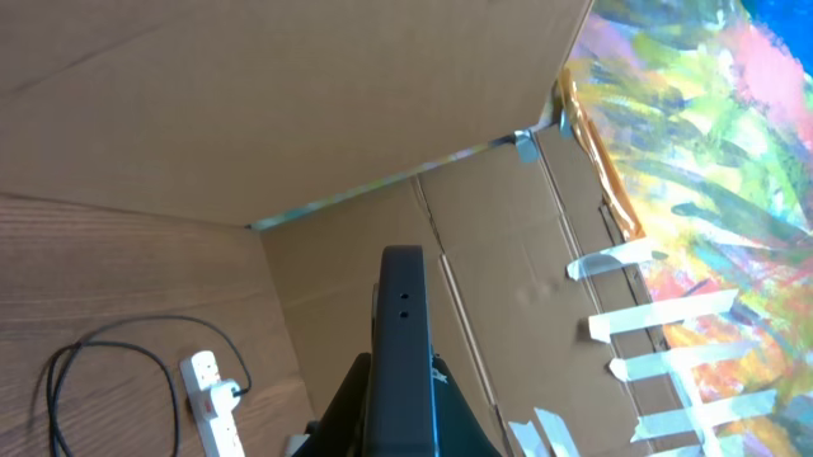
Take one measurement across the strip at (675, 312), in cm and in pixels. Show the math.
Physical size ~ 33.4 cm
Edges: (589, 331), (734, 300)
Size in the image = sqrt((734 - 589)**2 + (331 - 300)**2) = 148 px
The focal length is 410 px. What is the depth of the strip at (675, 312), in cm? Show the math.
Depth = focal length * physical size / size in the image = 410 * 33.4 / 148 = 92.5 cm
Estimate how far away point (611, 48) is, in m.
1.02
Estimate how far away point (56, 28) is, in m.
0.31
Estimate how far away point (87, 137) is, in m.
0.45
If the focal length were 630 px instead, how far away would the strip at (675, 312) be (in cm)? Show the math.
Depth = focal length * physical size / size in the image = 630 * 33.4 / 148 = 142.2 cm
